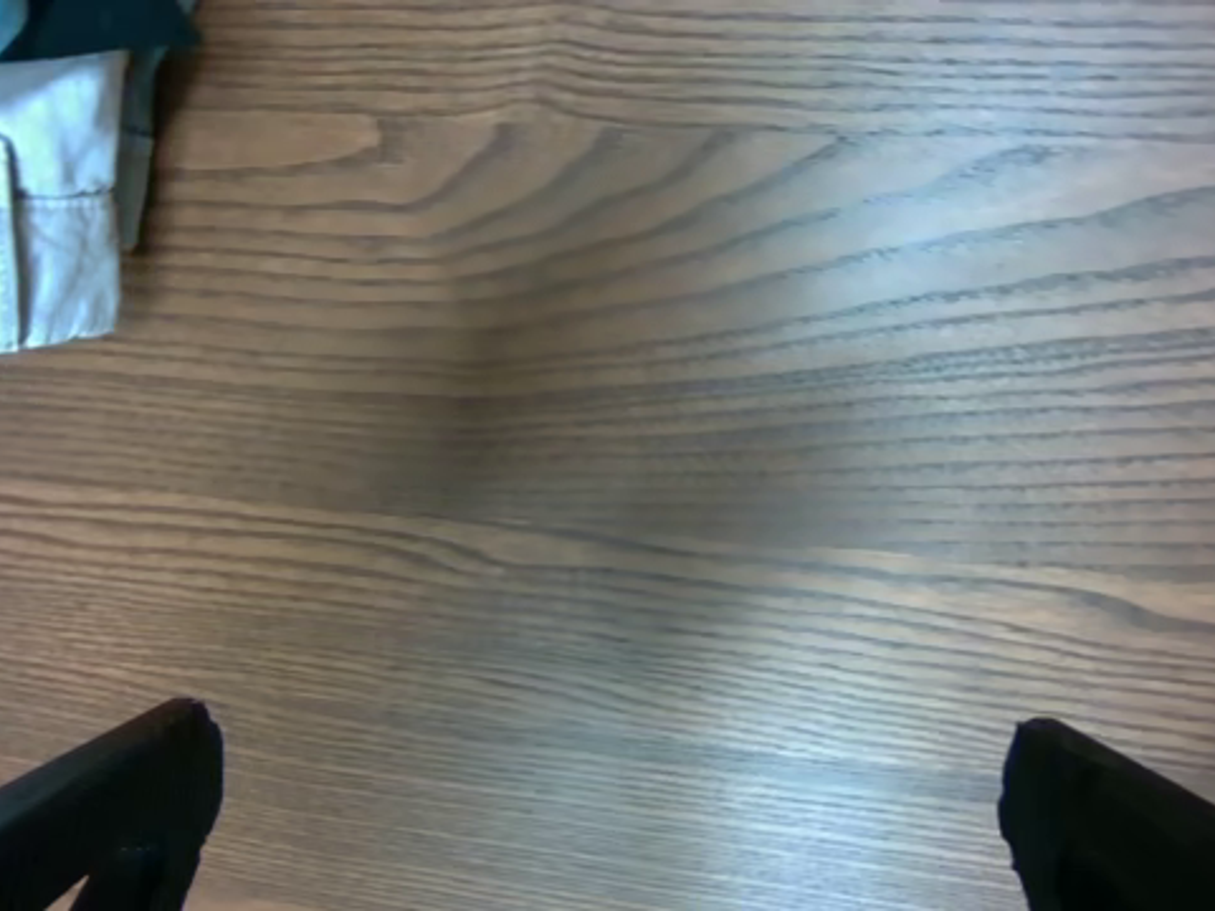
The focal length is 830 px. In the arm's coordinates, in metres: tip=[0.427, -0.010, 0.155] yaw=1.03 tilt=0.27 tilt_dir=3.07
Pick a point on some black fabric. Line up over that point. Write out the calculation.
Black fabric: at (62, 39)
Spot straight below the gripper: (681, 456)
Offset right in the picture ≈ -0.132 m
Offset up in the picture ≈ 0.103 m
Picture right, in the arm's axes = (cos(yaw), sin(yaw)) = (cos(1.03), sin(1.03)) = (0.515, 0.857)
Picture up, in the arm's axes = (-sin(yaw), cos(yaw)) = (-0.857, 0.515)
Move = offset right · picture right + offset up · picture up = -0.132 · (0.515, 0.857) + 0.103 · (-0.857, 0.515) = (-0.156, -0.060) m
New position = tip + move = (0.427, -0.010) + (-0.156, -0.060) = (0.271, -0.070) m
Distance to move = √((-0.156)² + (-0.060)²) = 0.167 m
Lined up before the move (within 0.02 m)? 0.167 ≥ 0.02, so no
